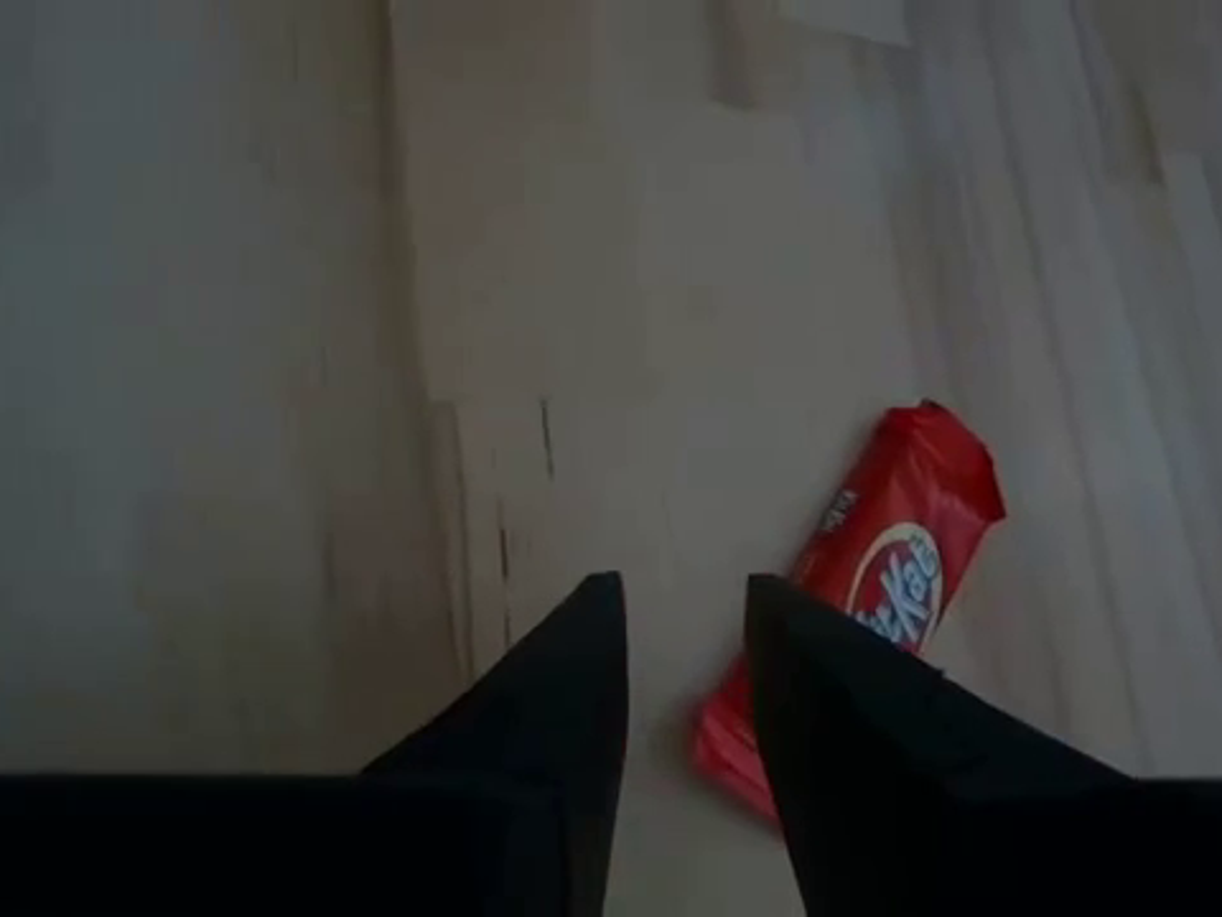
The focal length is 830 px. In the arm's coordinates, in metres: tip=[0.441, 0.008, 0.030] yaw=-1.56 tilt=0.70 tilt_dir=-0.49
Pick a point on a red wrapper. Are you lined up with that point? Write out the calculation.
Red wrapper: at (915, 510)
Spot straight below the gripper: (590, 622)
Error right in the picture ≈ 0.066 m
Error up in the picture ≈ 0.023 m
Picture right, in the arm's axes = (cos(yaw), sin(yaw)) = (cos(-1.56), sin(-1.56)) = (0.011, -1.000)
Picture up, in the arm's axes = (-sin(yaw), cos(yaw)) = (1.000, 0.011)
Move = error right × picture right + error up × picture up = 0.066 × (0.011, -1.000) + 0.023 × (1.000, 0.011) = (0.024, -0.066) m
Target = tip + move = (0.441, 0.008) + (0.024, -0.066) = (0.465, -0.058) m
Distance to move = √(0.024² + (-0.066)²) = 0.070 m
Lined up (within 0.02 m)? 0.070 ≥ 0.02, so no
